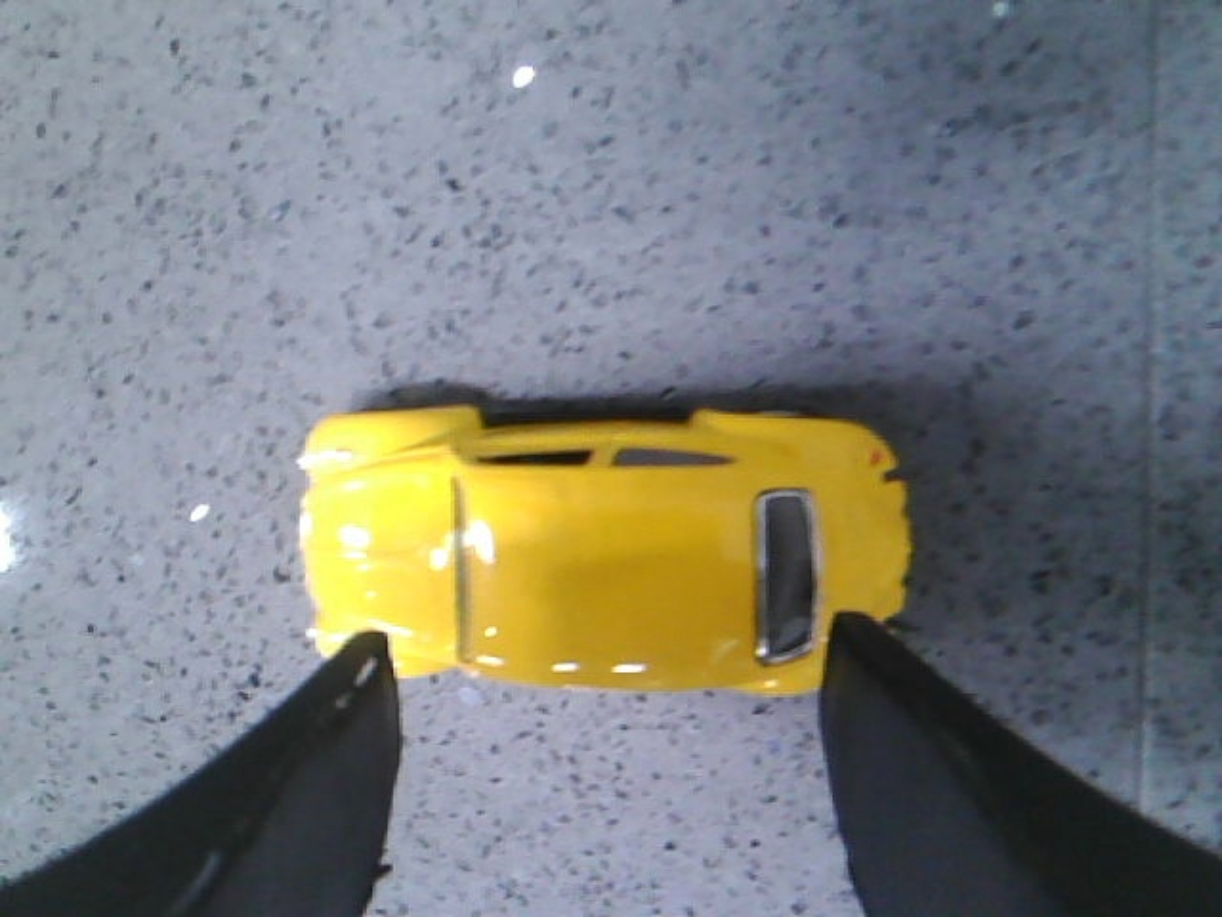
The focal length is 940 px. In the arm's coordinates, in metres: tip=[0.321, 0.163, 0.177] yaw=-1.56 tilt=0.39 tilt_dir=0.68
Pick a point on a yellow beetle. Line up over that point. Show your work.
Yellow beetle: at (634, 554)
Where the gripper would land: (664, 647)
Offset right in the image ≈ -0.004 m
Offset up in the image ≈ 0.013 m
Image right, in the arm's axes = (cos(yaw), sin(yaw)) = (cos(-1.56), sin(-1.56)) = (0.011, -1.000)
Image up, in the arm's axes = (-sin(yaw), cos(yaw)) = (1.000, 0.011)
Move = offset right · image right + offset up · image up = -0.004 · (0.011, -1.000) + 0.013 · (1.000, 0.011) = (0.013, 0.004) m
Goal = tip + move = (0.321, 0.163) + (0.013, 0.004) = (0.334, 0.167) m
Distance to move = √(0.013² + 0.004²) = 0.014 m
Already lined up (within 0.02 m)? 0.014 < 0.02, so yes
